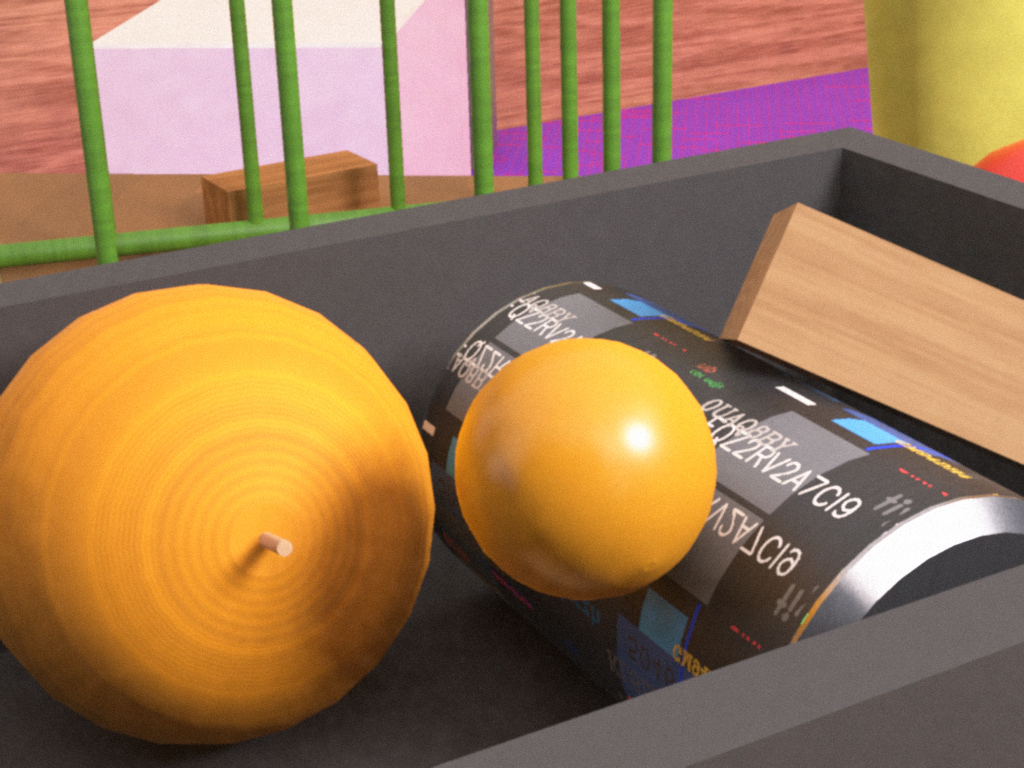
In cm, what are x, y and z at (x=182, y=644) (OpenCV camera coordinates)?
(-5.3, 4.2, 27.6)

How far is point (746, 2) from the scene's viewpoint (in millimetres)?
3769

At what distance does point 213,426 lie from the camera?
27.6 cm

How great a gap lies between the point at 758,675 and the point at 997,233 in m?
0.197

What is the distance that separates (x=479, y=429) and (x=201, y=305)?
6.5 cm

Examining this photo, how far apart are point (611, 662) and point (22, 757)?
0.111 meters

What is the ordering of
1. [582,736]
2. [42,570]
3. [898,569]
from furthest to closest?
[42,570]
[898,569]
[582,736]

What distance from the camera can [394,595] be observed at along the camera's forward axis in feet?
0.970

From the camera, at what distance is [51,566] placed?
0.275 metres

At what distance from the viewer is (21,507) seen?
27.8 centimetres

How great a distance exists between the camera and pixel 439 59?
205.0 cm

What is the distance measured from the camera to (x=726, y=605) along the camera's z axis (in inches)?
10.17

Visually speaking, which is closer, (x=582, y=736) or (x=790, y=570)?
(x=582, y=736)

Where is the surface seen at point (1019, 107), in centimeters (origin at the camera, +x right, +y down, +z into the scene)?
(15.1, -8.2, 51.3)

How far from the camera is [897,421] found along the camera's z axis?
41.3 cm

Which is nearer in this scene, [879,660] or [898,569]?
[879,660]

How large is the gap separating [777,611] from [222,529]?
8.8 centimetres

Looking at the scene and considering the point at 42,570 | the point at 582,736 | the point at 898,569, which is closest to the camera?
the point at 582,736

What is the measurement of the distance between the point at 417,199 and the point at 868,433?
38.2 centimetres

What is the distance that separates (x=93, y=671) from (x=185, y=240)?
321 mm

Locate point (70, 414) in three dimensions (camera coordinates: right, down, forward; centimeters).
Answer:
(-7.1, 0.5, 27.8)

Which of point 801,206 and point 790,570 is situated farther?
point 801,206

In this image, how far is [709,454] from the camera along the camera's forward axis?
25.5 cm
